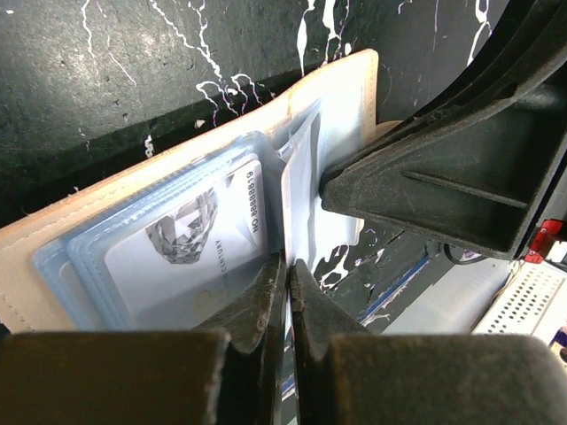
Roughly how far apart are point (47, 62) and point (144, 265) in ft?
0.188

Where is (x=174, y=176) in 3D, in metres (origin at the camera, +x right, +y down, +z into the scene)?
(-0.031, -0.010, 0.110)

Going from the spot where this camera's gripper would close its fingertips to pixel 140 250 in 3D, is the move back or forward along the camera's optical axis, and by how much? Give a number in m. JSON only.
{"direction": "back", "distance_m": 0.040}

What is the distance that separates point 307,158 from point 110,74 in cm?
7.7

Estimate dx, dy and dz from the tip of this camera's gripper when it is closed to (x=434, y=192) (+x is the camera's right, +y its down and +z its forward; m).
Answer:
(0.061, -0.027, 0.006)

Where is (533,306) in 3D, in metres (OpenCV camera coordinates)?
(0.501, 0.189, 0.746)

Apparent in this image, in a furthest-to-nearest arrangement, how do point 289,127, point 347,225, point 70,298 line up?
1. point 347,225
2. point 289,127
3. point 70,298

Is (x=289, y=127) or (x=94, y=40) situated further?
(x=289, y=127)

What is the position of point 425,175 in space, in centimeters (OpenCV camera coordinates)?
(5.7, -1.5, 15.1)

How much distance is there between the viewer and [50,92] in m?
0.093

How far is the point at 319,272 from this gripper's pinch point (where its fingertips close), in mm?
80

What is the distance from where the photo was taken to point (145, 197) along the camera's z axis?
0.347 ft

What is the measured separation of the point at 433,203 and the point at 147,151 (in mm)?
112

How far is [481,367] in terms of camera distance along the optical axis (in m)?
0.031

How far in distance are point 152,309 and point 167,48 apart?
79 millimetres

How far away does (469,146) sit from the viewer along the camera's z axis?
0.146 metres

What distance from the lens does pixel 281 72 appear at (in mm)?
138

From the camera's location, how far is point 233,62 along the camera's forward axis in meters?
0.123

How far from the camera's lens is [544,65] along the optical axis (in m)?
0.125

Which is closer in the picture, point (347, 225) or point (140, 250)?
point (140, 250)

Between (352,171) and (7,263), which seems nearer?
(7,263)

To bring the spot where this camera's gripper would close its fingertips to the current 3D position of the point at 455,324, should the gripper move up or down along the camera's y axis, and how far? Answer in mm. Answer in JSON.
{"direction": "down", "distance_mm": 167}

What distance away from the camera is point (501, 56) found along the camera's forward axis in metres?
0.154

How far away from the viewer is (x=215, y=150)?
120mm

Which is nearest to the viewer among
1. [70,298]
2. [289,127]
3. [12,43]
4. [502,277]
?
[12,43]

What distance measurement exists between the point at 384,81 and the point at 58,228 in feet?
0.495

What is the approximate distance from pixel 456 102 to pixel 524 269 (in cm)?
81.0
